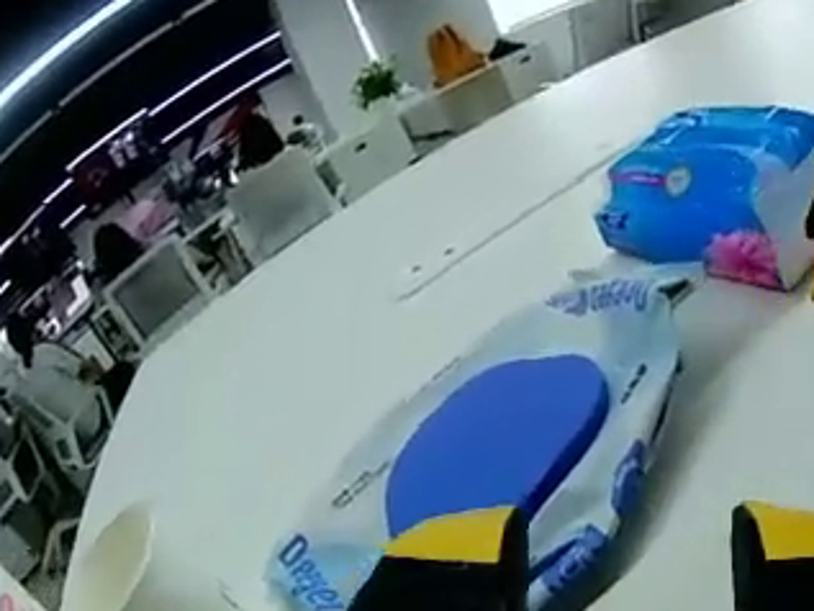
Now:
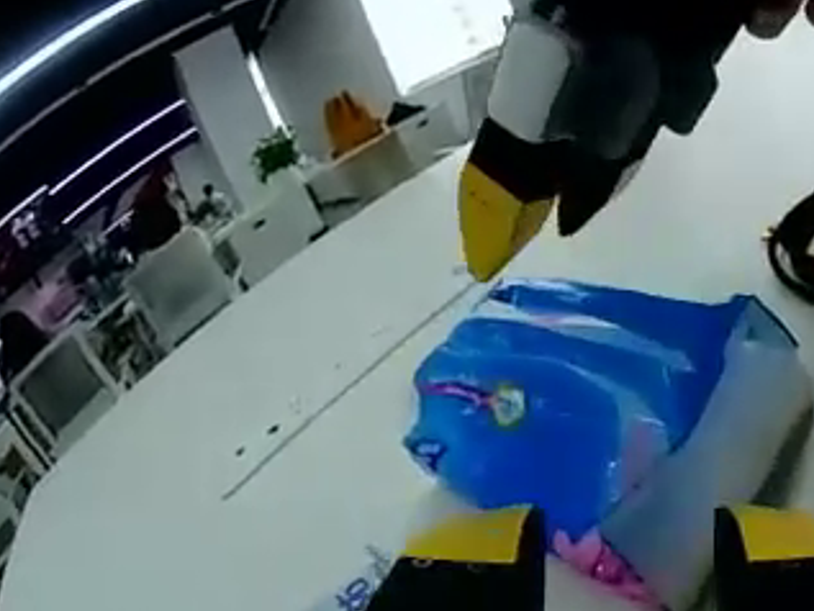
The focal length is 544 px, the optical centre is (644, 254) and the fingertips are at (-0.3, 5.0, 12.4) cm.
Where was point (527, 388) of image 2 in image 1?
[693, 168]
